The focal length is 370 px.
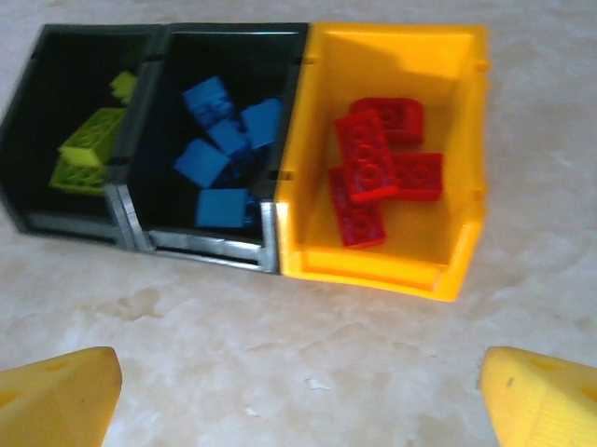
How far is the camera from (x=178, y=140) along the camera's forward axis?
0.999 feet

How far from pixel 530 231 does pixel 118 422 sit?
35.1cm

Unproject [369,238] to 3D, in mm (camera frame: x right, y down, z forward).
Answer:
(52, 8, 269)

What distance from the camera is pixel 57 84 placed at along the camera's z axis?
325 mm

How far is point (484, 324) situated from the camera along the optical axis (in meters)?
0.26

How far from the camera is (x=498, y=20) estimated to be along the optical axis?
1.084 feet

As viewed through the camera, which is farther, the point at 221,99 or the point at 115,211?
the point at 221,99

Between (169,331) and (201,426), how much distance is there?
77mm

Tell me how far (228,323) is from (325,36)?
229 mm

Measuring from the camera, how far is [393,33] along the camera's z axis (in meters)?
0.25

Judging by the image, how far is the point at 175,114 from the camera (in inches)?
11.69

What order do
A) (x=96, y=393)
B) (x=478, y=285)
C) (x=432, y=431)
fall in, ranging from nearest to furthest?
(x=96, y=393)
(x=432, y=431)
(x=478, y=285)

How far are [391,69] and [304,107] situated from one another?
90 millimetres

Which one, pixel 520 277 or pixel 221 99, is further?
pixel 221 99

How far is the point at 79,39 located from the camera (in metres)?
0.31

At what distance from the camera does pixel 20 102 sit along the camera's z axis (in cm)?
29.7

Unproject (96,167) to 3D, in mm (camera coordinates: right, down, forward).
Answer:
(-181, -54, 326)

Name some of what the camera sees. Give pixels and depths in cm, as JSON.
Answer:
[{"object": "yellow bin", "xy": [393, 42], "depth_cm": 26.0}]
